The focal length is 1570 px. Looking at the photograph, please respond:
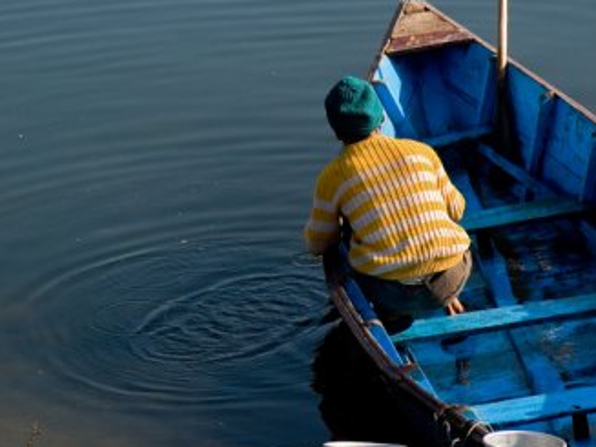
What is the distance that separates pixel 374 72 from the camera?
11.3 m

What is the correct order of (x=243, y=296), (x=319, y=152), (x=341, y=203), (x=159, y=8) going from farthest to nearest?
(x=159, y=8), (x=319, y=152), (x=243, y=296), (x=341, y=203)

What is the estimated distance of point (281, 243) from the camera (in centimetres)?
1089

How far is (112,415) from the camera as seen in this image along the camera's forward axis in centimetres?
895

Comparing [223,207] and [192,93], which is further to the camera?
[192,93]

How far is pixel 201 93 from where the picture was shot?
1355 centimetres

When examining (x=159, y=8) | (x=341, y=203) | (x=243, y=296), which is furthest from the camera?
(x=159, y=8)

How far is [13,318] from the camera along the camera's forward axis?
10110mm

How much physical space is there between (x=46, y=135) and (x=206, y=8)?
303 cm

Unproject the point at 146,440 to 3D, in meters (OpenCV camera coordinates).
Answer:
(-0.84, 1.20, 8.70)

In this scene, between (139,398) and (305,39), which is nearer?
(139,398)

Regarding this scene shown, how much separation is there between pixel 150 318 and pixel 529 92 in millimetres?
3159

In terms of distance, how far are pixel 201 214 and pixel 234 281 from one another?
1.12 metres

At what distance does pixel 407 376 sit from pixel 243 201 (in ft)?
14.2

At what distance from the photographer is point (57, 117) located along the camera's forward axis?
13.1 meters

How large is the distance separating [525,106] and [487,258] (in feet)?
5.76

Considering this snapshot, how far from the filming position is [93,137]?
12749mm

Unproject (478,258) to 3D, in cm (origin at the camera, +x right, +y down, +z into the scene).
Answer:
(111, 21, 977)

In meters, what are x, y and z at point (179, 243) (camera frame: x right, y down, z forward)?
(-0.83, 0.14, 10.94)

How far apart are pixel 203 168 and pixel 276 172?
582 millimetres

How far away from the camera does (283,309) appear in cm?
1002

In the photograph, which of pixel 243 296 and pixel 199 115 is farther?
pixel 199 115

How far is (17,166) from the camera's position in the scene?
12.3 metres
